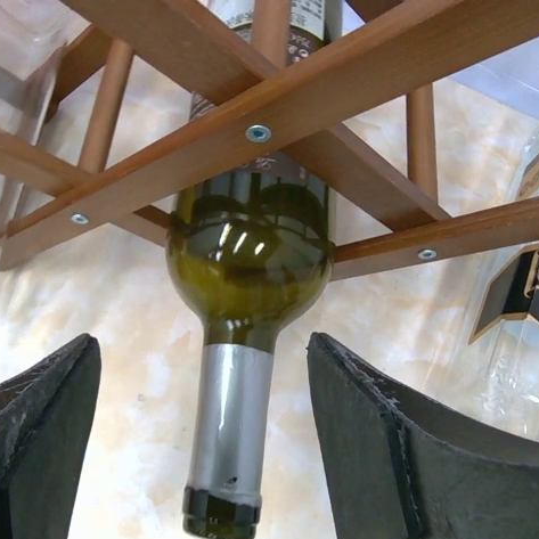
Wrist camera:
Q1. Tell me whether the black cap located at (219, 519) is left or right of the dark wooden wine rack located at (424, 39) in the image.
A1. left

Q2. Compared to the black cap located at (219, 519), which way vertically is the dark wooden wine rack located at (424, 39) in the image, down or up?
A2. up

Q3. Quick one: is the dark wooden wine rack located at (424, 39) farther from the lens than the black cap located at (219, 519), or closer?
A3. closer

